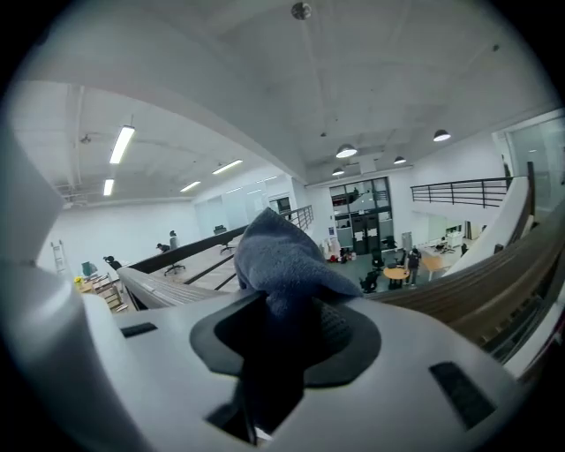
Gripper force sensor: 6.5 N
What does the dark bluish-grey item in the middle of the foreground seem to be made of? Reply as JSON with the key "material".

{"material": "fabric"}

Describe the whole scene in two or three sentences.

A wide fisheye view looks out over a large white room from a raised level with railings. A gripper with dark pads is in the foreground, with a piece of dark bluish-grey fabric at its middle. Beyond it there are ceiling lights, tables, chairs and a few people on the floor below.

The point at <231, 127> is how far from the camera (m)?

1.38 meters

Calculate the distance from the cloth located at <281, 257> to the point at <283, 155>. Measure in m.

3.57 meters

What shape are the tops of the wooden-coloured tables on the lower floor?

The table tops look round.

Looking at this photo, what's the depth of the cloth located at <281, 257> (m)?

0.10 meters

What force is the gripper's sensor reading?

6.5 N

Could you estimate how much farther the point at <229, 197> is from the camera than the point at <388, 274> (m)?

1.80 meters

